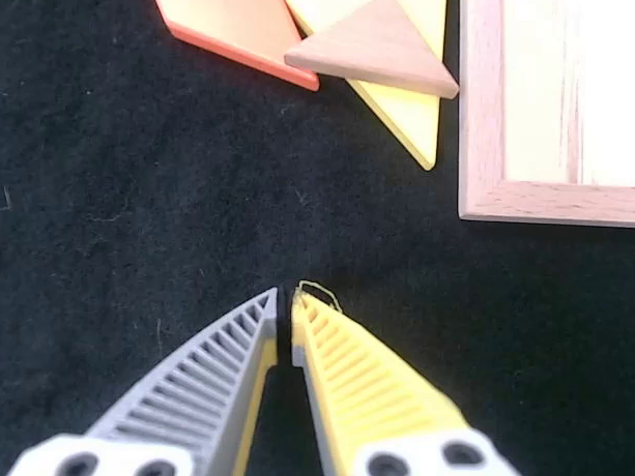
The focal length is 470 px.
From the camera's point of view, is the spot at (428, 336) more than 30 centimeters away?
nope
Looking at this photo, what's the depth of the spot at (618, 98) (centimetres)? Just the number.
14.1
Checking: how far is the spot at (494, 117) from my camera right now (centimetres)? Just the number.
14.1
Quick one: depth of the spot at (462, 411) (centimetres)? Just the number.
13.1
How far is the spot at (445, 19) from me, looking through this camera (centimetres)? Just the number.
14.9
Guess how far the spot at (460, 257) is from the lens. Measure in centimetres. Just the number.
13.7
what is distance of the spot at (552, 178) to the camera
Measure in centimetres. Just the number.
13.7
